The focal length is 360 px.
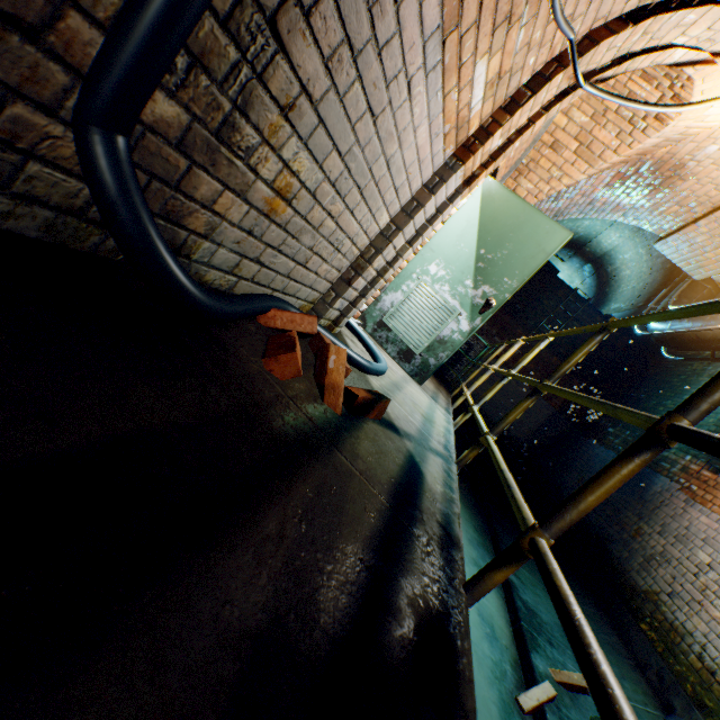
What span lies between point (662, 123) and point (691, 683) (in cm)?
511

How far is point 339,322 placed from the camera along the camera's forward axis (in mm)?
2629

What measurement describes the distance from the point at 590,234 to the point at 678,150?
1525cm

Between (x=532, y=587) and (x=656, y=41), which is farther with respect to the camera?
(x=532, y=587)

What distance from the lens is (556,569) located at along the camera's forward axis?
0.85m

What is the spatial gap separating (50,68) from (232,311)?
629 millimetres

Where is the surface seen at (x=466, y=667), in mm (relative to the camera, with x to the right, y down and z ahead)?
(233, 675, 790)

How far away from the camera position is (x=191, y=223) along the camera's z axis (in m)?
1.15

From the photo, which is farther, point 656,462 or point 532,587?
point 656,462

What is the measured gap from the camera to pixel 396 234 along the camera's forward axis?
2.30m

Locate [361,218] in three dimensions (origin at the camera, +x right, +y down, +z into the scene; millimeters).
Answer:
(9, -785, 2002)

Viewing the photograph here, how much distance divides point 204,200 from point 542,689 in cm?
377

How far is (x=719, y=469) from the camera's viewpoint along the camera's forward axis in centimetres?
486

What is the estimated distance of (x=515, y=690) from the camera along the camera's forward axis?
270 cm

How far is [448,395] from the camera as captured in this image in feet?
18.5

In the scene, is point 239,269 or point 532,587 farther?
point 532,587

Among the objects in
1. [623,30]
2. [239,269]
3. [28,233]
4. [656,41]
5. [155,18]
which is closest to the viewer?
[155,18]

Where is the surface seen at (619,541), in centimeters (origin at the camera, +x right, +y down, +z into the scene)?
(383, 269, 532)

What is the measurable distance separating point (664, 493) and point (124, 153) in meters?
7.22

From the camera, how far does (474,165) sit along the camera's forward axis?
2.32 m

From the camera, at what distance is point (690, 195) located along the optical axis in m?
4.31

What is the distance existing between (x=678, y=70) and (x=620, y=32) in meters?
1.09

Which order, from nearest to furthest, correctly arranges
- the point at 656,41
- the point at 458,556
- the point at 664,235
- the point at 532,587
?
the point at 458,556, the point at 656,41, the point at 532,587, the point at 664,235
